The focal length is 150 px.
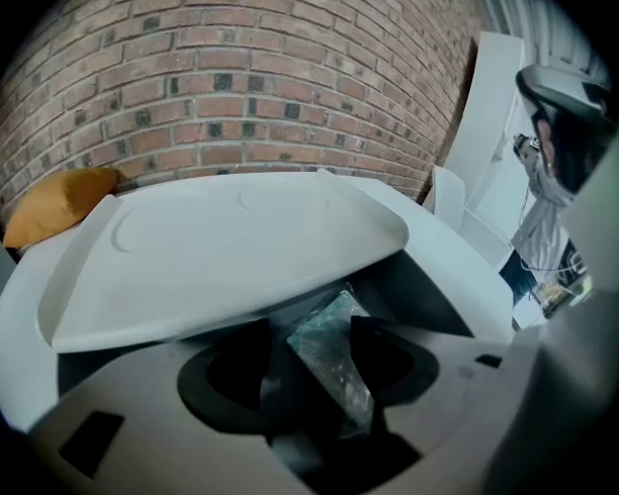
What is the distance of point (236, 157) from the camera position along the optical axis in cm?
34.4

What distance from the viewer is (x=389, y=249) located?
10.1 cm

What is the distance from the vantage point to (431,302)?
0.096 metres

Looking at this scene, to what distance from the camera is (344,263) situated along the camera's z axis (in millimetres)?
86

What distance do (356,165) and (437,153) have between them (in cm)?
67.9

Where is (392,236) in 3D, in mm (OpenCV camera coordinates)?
(63, -8, 107)

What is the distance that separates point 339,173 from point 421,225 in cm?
33.8

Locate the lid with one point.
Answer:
(223, 250)

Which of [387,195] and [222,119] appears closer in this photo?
[222,119]

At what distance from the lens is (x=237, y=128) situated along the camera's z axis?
0.975 feet

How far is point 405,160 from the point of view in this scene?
620mm

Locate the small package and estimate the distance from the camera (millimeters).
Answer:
(329, 356), 87 millimeters

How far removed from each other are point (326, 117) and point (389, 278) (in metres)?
0.474

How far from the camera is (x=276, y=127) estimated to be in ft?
1.107

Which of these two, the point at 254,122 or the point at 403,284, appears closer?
the point at 403,284

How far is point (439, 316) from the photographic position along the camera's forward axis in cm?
9.4

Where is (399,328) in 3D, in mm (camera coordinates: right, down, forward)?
(44, 40, 64)

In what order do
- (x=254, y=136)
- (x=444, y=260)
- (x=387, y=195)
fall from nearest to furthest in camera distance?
(x=444, y=260) → (x=254, y=136) → (x=387, y=195)

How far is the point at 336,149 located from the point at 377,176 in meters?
0.272
